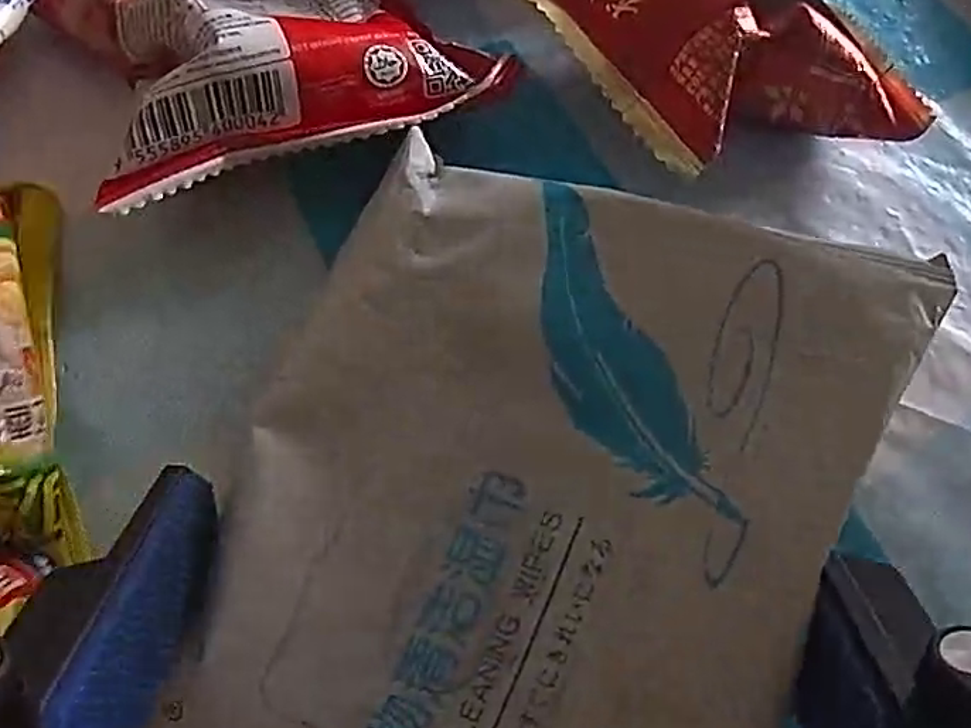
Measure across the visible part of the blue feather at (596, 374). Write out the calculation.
Real size ≈ 1.4 cm
Edge pixels: (558, 394), (657, 345)
Size in pixels = √((657 - 558)² + (394 - 345)²) = 110 px
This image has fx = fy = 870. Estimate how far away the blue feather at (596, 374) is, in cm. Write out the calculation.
Distance = focal length × real size / size in pixels = 870 × 1.4 / 110 = 11.1 cm
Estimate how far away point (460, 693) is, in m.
0.092
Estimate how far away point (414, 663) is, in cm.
9.5
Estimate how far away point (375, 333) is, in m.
0.118
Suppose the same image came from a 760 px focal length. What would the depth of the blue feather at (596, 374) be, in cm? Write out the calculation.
Distance = focal length × real size / size in pixels = 760 × 1.4 / 110 = 9.7 cm
